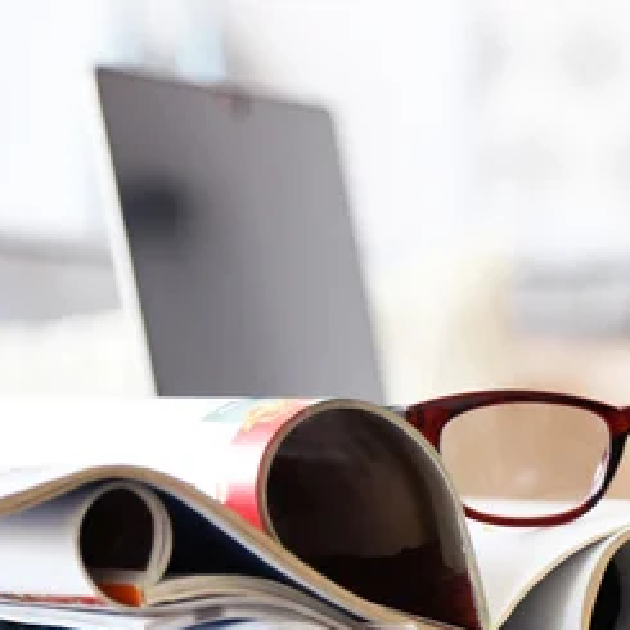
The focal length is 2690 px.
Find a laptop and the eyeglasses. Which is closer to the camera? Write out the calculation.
Laptop: pixel (235, 240), depth ≈ 111.1 cm
Eyeglasses: pixel (592, 438), depth ≈ 81.8 cm
Comparison: 81.8 < 111.1
Closer: eyeglasses
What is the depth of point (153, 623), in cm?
68.1
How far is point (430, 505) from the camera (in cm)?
72.8
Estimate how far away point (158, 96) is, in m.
1.092
